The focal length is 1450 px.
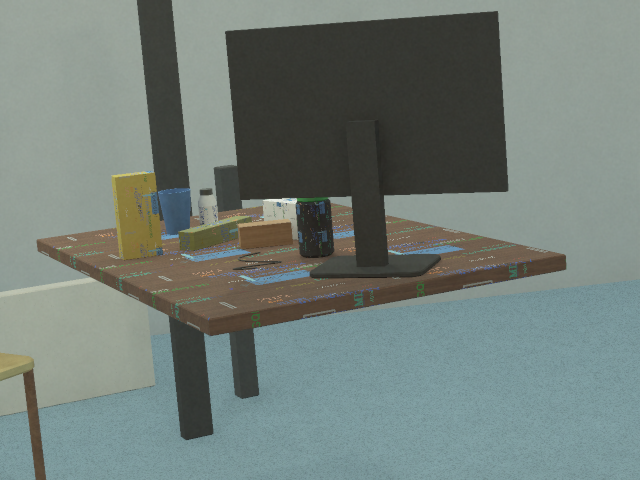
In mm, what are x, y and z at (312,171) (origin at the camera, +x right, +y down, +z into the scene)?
(-14, -129, 2714)

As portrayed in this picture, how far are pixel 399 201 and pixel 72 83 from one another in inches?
56.39

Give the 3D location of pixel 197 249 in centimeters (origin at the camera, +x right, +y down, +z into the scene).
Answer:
(-26.0, 2.0, 306.8)

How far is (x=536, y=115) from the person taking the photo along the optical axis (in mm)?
6112

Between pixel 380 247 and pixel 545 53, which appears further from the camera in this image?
pixel 545 53

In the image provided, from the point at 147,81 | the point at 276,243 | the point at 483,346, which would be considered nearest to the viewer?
the point at 276,243

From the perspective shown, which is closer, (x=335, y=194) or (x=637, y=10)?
(x=335, y=194)

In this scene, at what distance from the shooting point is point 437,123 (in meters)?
2.619

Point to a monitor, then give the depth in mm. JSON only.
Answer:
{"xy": [369, 120], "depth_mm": 2649}

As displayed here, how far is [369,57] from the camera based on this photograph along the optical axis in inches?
103.82

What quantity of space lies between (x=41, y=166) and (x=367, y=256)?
3.374 metres

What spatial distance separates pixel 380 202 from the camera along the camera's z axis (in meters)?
2.656

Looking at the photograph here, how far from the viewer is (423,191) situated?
104.42 inches

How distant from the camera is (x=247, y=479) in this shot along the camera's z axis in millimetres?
4123

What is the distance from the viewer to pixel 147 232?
3.028 metres

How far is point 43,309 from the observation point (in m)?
4.988

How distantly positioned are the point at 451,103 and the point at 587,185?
12.160ft

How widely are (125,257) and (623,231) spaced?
3666mm
